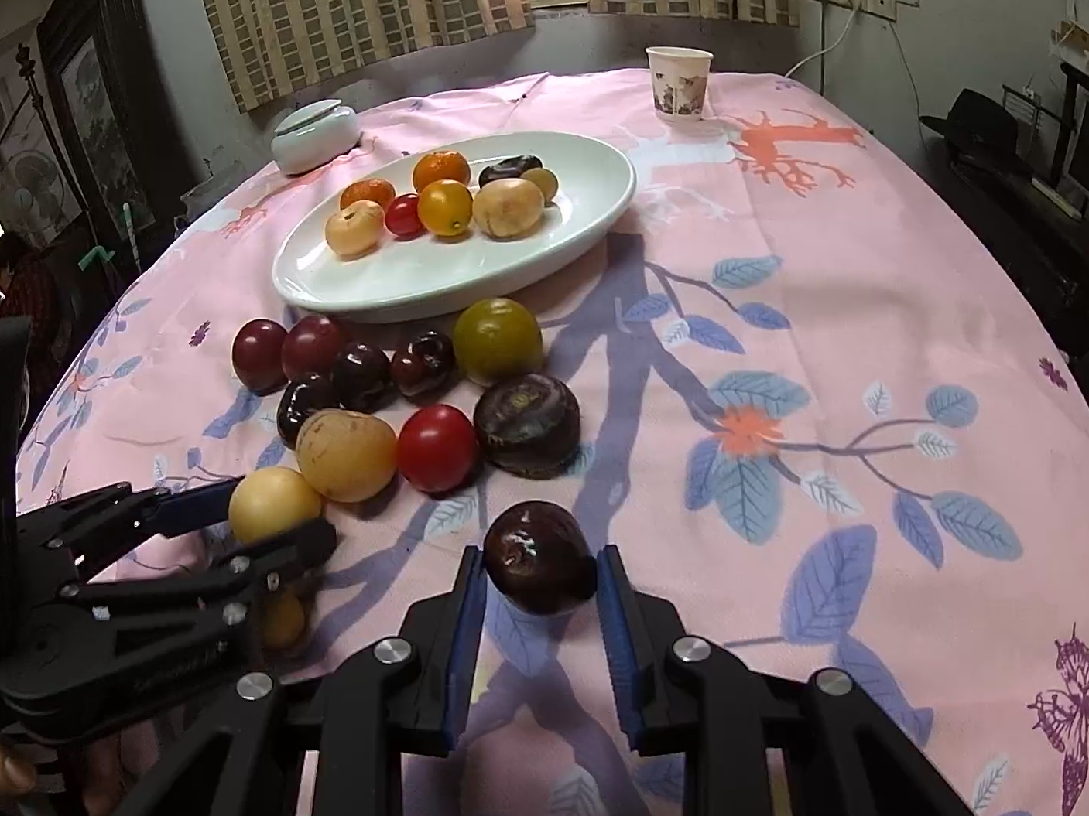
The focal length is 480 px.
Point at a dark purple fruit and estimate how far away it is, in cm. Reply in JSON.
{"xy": [539, 554], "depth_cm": 11.5}
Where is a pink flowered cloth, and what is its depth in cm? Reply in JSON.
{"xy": [823, 308], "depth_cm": 20.9}
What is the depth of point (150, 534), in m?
0.144
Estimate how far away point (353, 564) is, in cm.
16.9
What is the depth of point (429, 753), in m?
0.063
